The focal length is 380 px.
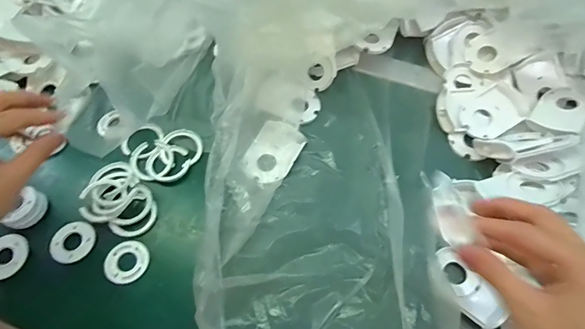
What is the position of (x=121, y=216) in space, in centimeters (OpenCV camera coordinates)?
(-19.0, 5.8, 42.9)

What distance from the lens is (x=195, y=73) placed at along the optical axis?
1.765 ft

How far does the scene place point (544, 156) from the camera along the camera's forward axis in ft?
1.405

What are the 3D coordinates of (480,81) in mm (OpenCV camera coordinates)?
(251, -110, 509)

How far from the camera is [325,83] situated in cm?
51.8

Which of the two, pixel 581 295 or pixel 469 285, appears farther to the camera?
pixel 469 285

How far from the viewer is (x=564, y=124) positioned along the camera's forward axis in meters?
0.460

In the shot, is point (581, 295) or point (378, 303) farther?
point (378, 303)

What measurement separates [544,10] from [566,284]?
1.218 ft

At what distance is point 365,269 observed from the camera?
39.0 cm

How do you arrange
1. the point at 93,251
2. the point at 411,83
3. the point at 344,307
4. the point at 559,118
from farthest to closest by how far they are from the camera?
the point at 411,83 → the point at 559,118 → the point at 93,251 → the point at 344,307

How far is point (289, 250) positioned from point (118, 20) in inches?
13.66

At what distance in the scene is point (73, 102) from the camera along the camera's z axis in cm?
48.5

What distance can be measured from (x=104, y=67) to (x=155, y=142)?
0.118 metres

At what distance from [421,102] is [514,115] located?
0.370 feet

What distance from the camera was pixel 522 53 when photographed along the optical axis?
18.96 inches

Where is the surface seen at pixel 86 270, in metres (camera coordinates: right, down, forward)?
(-0.214, 0.110, 0.404)

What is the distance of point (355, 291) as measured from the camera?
38.0 centimetres

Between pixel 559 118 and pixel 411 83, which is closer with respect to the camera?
pixel 559 118

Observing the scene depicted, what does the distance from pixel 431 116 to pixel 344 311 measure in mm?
268

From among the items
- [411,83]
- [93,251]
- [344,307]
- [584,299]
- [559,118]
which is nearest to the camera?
[584,299]

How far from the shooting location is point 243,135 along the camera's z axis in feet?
1.518

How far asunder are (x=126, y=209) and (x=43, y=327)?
135 mm
